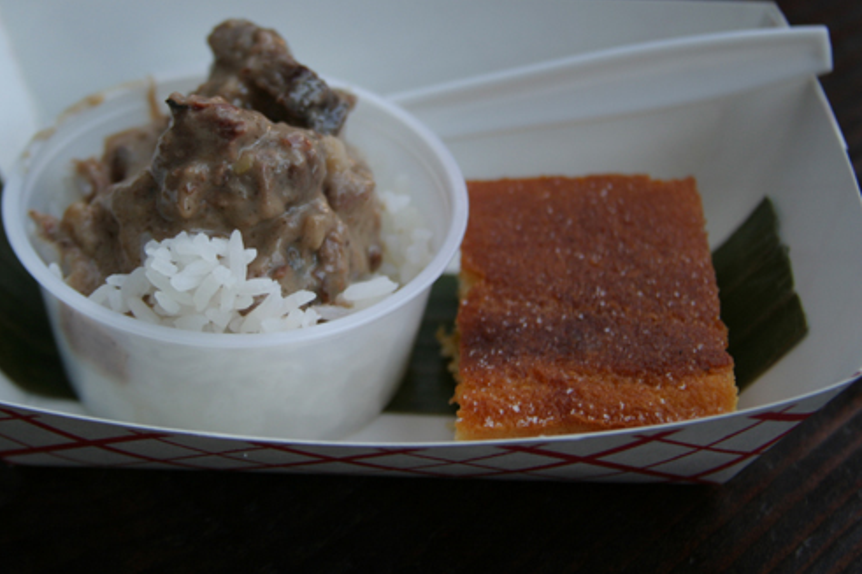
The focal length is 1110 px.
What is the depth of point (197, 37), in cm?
23.2
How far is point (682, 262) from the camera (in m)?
0.184
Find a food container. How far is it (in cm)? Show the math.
Location: (237, 364)
Edges: (44, 290), (423, 301)
Span in the image = √((423 − 44)² + (301 − 290)²) = 379 px
True span ≈ 5.8 cm
Distance = focal length × true span ÷ span in the image = 1110 × 5.8 ÷ 379 = 17.0 cm
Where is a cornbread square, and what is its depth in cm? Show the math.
Location: (589, 309)
Edges: (459, 327), (715, 288)
Span in the image = √((715 − 459)² + (327 − 288)²) = 259 px
True span ≈ 4.2 cm
Distance = focal length × true span ÷ span in the image = 1110 × 4.2 ÷ 259 = 18.0 cm
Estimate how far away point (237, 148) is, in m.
0.156
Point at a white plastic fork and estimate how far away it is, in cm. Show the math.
Location: (622, 79)
Edges: (394, 100), (829, 48)
Span in the image = √((829 − 394)² + (100 − 48)²) = 438 px
True span ≈ 8.3 cm
Distance = focal length × true span ÷ span in the image = 1110 × 8.3 ÷ 438 = 21.0 cm
